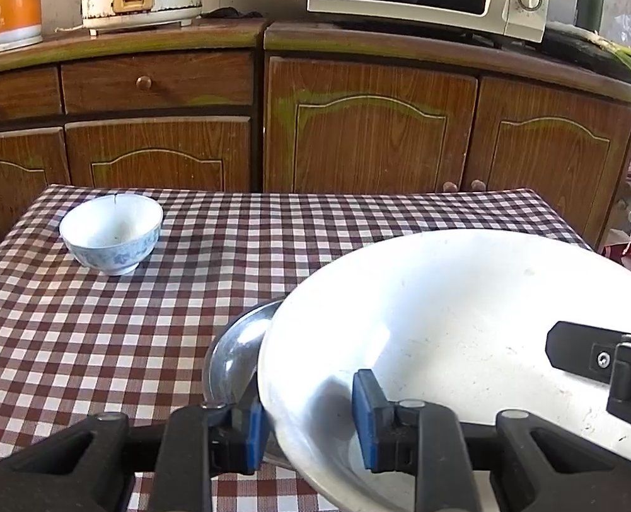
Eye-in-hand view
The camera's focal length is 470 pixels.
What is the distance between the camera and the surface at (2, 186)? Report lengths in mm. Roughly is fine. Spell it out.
eight hundred twenty-eight millimetres
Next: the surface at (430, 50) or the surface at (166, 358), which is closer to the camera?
the surface at (166, 358)
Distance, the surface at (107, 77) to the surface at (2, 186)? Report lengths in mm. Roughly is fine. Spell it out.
three hundred forty-four millimetres
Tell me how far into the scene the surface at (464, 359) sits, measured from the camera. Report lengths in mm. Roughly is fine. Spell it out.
one hundred eighty-two millimetres
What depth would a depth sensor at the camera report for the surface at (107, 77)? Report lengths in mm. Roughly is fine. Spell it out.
seven hundred forty-three millimetres
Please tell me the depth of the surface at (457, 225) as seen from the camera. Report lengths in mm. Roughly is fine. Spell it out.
six hundred ninety-four millimetres
